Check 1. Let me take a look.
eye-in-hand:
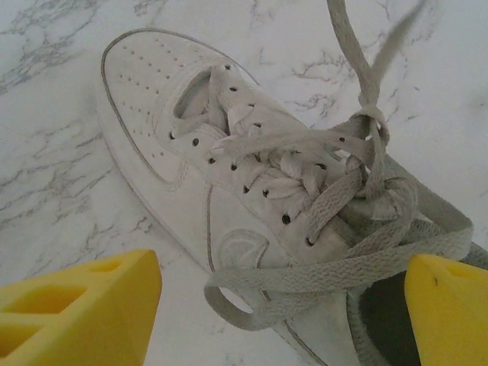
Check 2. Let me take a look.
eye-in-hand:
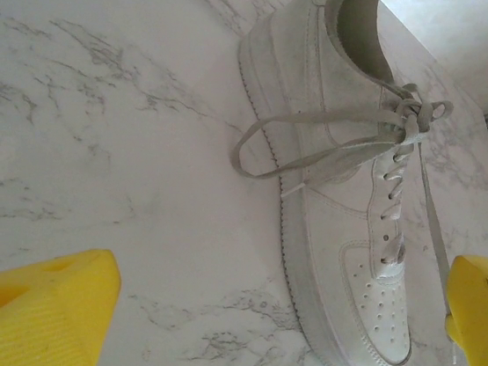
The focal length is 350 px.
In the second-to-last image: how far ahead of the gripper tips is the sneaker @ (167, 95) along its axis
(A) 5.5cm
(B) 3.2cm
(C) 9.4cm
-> C
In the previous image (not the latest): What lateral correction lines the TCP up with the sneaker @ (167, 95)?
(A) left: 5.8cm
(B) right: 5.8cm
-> A
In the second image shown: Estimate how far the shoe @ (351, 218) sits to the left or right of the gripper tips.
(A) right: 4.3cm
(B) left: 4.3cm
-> A
